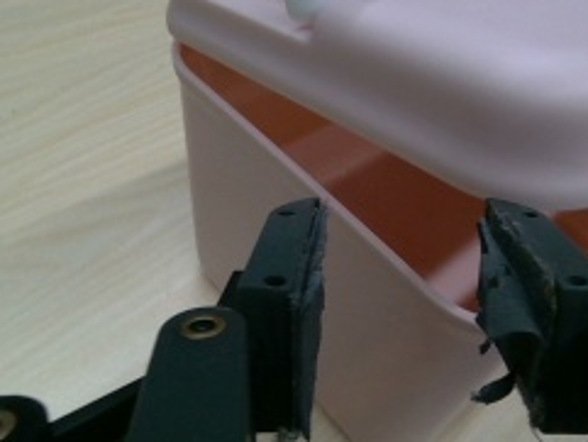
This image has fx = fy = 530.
**Question:** Could you tell me how far apart point column 323, row 223 and the lid at column 577, row 59 really are, in centimetres? No need to be exact. Write numbers in words.
**Answer:** Seven centimetres.

**Question:** How far are point column 442, row 264 and the orange inner wall at column 391, row 184 from each other, in centimetres? No need to be exact. Write numbers in words.
**Answer:** Six centimetres.

**Question:** quick check: point column 250, row 172 or the orange inner wall at column 391, row 184 closer to cam?
**Answer:** Point column 250, row 172.

**Question:** What's the depth to the lid at column 577, row 59, in centimetres? No need to be exact. Write numbers in words.
**Answer:** Twelve centimetres.

**Question:** What is the direct line distance between point column 330, row 269 and point column 189, row 216, in centimetres? No need to be exact. Write numbers in words.
**Answer:** Fifteen centimetres.

**Question:** the depth at point column 323, row 223, in centimetres? No need to be exact. Write numbers in words.
**Answer:** Eleven centimetres.

**Question:** At what distance from the camera does point column 442, row 264 appear, in centimetres? No need to be exact. Write numbers in words.
**Answer:** Twenty-nine centimetres.

**Question:** Is it point column 520, row 25 or point column 330, row 269 that's closer to the camera?
**Answer:** Point column 520, row 25.

